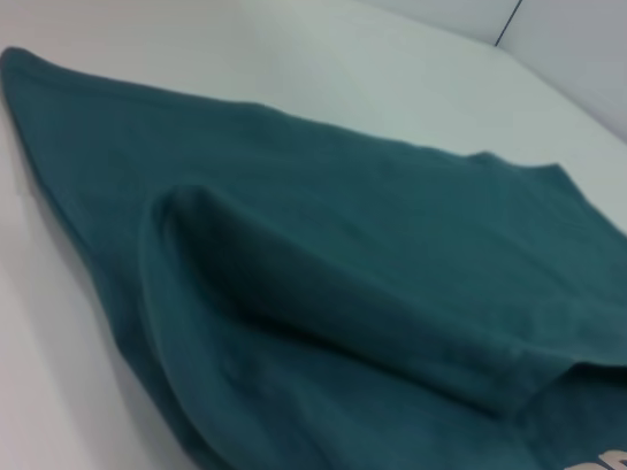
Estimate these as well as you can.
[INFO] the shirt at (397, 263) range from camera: 42.9 centimeters
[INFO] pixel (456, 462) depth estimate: 30.2 centimeters
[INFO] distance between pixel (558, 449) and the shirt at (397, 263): 14.0 centimeters
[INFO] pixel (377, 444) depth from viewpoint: 28.9 centimeters
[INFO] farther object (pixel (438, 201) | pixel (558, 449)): pixel (438, 201)
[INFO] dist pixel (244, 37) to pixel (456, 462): 48.5 centimeters
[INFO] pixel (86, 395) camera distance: 25.5 centimeters
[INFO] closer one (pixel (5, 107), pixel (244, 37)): pixel (5, 107)
